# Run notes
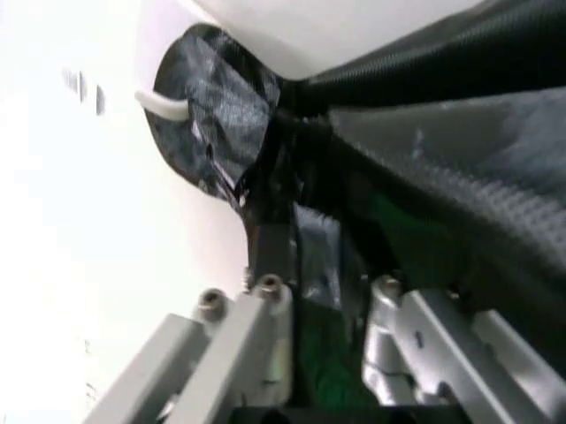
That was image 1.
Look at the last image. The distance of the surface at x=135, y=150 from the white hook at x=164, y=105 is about 8.6 centimeters.
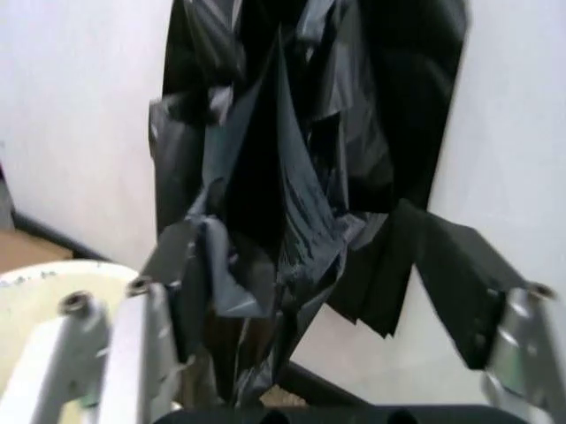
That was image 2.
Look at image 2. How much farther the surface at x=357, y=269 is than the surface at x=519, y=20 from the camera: 9.2 centimeters.
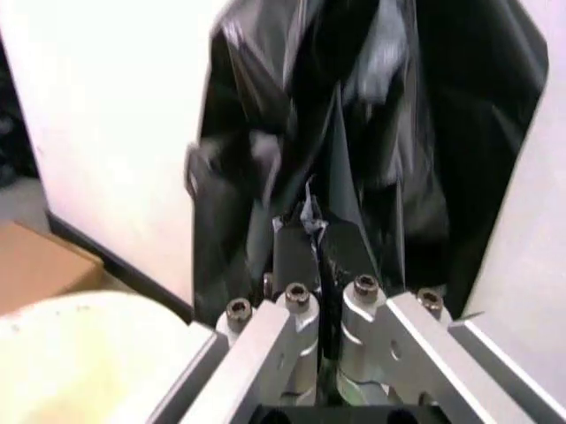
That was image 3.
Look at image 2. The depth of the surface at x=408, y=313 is 37.5 centimeters.
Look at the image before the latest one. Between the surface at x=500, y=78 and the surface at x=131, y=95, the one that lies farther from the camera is the surface at x=131, y=95.
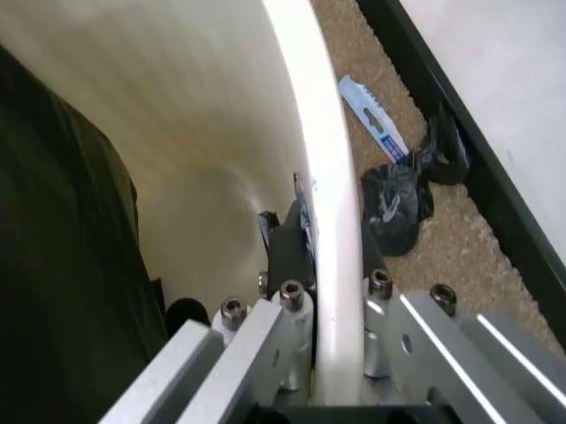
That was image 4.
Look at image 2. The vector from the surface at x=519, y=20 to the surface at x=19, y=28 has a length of 74.4 centimeters.
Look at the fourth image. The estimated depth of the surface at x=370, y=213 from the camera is 33.0 centimeters.
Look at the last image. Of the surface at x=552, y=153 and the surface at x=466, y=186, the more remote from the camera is the surface at x=466, y=186.
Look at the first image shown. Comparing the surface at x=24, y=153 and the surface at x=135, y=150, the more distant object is the surface at x=24, y=153.
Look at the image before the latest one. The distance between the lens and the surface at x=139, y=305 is 29.1 centimeters.
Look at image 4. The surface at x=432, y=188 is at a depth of 32.2 centimeters.
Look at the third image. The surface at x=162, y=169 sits 49.8 centimeters from the camera.
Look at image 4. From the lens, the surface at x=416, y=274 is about 31.6 centimeters away.
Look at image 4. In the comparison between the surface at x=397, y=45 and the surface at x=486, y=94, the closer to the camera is the surface at x=486, y=94.
